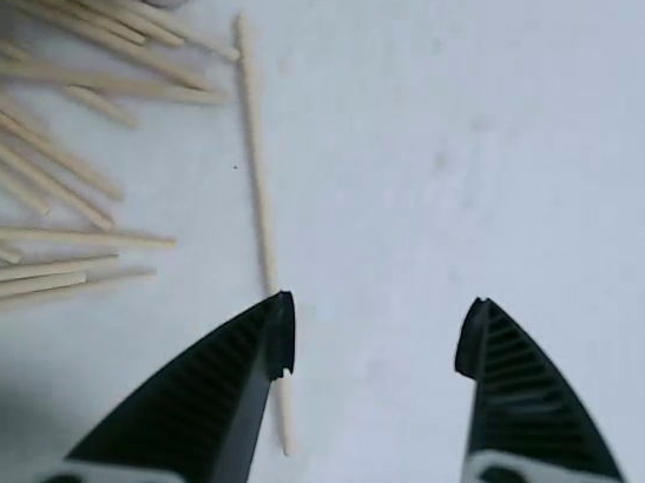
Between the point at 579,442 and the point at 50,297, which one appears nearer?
the point at 579,442

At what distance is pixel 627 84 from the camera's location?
0.844 ft

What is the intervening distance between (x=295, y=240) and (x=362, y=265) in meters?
0.034

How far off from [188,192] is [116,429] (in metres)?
0.152

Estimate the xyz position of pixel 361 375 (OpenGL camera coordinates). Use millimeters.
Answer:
(19, -64, -255)

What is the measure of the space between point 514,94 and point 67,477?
0.778 feet

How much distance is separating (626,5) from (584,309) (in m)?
0.148

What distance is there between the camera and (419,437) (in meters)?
0.265

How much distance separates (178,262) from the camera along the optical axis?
0.233m

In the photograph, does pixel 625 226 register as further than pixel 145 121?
Yes

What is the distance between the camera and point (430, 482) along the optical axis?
27.0cm

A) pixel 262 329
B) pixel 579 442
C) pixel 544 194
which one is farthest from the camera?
pixel 544 194

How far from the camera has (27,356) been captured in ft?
0.749

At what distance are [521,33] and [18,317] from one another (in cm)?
25.5

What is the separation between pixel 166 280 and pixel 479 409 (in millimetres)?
171

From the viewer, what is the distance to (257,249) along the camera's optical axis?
0.238 metres

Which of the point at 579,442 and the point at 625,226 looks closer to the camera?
the point at 579,442

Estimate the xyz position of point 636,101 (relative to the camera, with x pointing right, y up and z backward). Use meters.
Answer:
(0.153, 0.068, -0.259)

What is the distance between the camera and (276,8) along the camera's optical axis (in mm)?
227

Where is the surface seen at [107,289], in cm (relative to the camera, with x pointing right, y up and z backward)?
(-9.2, -2.1, -22.9)

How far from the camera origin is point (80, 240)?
22.3cm

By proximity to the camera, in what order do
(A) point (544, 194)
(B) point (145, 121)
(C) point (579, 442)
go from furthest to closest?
(A) point (544, 194)
(B) point (145, 121)
(C) point (579, 442)

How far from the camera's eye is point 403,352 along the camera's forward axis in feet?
0.843
